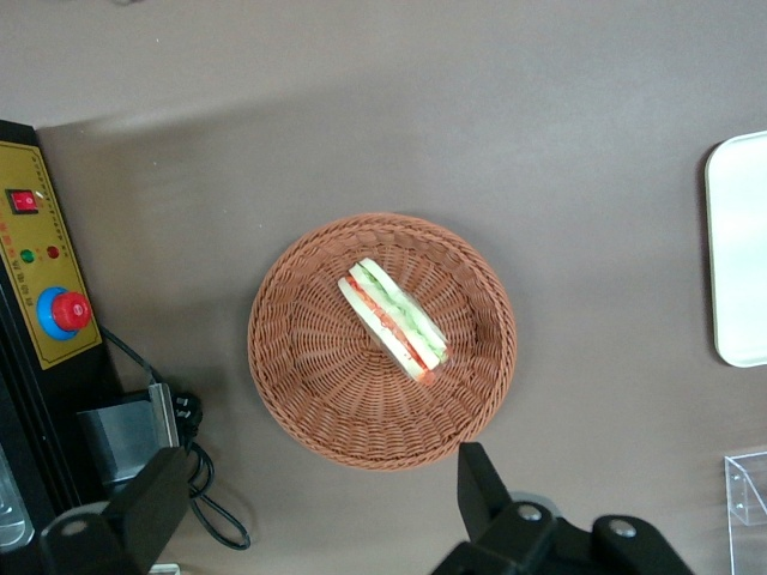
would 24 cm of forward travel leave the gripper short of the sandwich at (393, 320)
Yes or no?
Yes.

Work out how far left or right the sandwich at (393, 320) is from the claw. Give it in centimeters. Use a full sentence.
The arm's lateral step to align the jaws with the sandwich at (393, 320) is 2.1 cm to the right.

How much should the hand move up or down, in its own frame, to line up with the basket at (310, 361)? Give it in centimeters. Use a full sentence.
The up/down move of the end effector in its own frame that lines it up with the basket at (310, 361) is 9.3 cm down.

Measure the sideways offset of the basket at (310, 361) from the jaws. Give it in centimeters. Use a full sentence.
With respect to the gripper tips, the lateral displacement of the basket at (310, 361) is 7.6 cm to the left.

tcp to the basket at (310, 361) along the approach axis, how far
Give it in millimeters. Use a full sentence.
Along the tool axis, the basket at (310, 361) sits beyond the tool tip by 383 mm.

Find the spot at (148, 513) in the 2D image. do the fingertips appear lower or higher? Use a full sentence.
The fingertips are higher in the 2D image.

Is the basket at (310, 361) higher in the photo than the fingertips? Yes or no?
Yes.

